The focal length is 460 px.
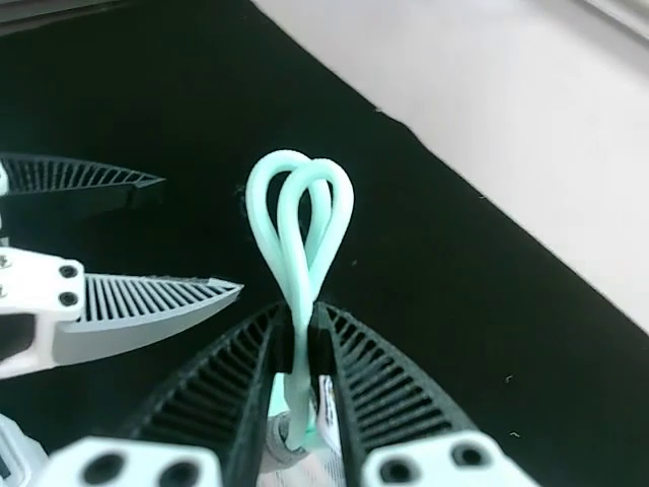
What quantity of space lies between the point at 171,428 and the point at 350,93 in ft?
2.130

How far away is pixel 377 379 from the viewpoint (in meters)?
0.098

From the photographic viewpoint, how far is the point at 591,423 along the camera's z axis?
0.431 m

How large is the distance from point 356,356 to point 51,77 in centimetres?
64.9

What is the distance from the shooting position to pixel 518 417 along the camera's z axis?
0.423 m

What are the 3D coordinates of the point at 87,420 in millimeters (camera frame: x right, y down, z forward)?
(-183, 145, 365)

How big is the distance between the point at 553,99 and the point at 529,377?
0.277m

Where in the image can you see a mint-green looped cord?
(301, 198)

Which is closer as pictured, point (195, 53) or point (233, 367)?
point (233, 367)

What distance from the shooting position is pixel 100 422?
36.5cm

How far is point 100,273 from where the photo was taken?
44.7 centimetres

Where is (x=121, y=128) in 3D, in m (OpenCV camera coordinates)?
(-0.244, -0.134, 0.569)

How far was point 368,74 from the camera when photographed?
0.629 meters

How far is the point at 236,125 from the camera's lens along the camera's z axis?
0.609 meters

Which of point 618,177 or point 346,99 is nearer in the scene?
point 618,177

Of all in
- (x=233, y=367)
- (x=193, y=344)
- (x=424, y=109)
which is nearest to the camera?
(x=233, y=367)

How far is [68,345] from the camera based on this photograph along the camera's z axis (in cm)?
16.3

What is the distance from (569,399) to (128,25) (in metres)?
0.749
